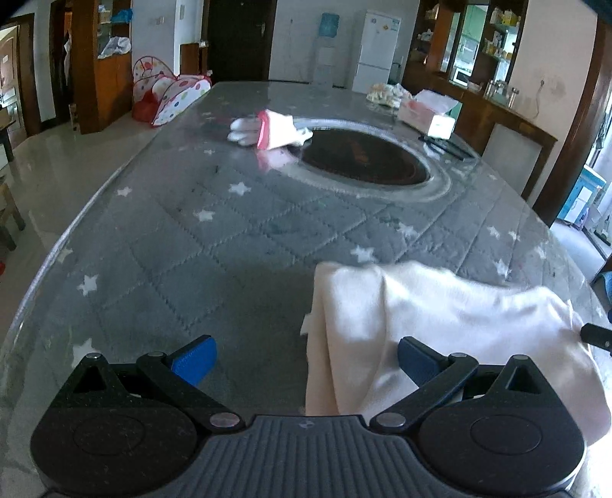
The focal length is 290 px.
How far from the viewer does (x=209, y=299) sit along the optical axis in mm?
190

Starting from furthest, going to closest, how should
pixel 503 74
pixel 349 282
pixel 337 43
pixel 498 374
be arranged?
pixel 337 43 > pixel 503 74 > pixel 349 282 > pixel 498 374

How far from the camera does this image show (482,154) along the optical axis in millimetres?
2224

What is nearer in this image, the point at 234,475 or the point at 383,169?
the point at 234,475

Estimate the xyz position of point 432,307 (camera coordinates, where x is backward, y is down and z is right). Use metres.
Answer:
(-0.176, 0.026, 0.083)

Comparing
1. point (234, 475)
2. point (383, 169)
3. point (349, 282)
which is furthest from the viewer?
point (383, 169)

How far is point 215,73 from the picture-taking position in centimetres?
336.6

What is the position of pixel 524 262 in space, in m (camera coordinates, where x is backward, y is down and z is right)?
(-0.279, -0.009, 0.269)

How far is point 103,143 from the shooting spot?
6.498 feet

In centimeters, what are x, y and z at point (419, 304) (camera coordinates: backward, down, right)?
(-17.5, 2.3, 7.3)

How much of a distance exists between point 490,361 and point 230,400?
16.7 centimetres

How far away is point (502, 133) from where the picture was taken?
1909 millimetres

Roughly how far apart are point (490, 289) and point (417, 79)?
14.250 ft

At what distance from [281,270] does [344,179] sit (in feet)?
0.596

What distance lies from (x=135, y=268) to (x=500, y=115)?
192.2 cm

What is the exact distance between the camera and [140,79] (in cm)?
242.2

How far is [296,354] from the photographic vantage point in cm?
17.1

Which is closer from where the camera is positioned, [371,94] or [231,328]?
[231,328]

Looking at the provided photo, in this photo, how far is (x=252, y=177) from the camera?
1.033ft

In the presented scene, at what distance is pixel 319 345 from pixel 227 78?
457.1 cm

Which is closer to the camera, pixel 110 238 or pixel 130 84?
pixel 110 238

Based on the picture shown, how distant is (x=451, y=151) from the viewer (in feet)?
1.612

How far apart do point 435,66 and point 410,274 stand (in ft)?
14.183
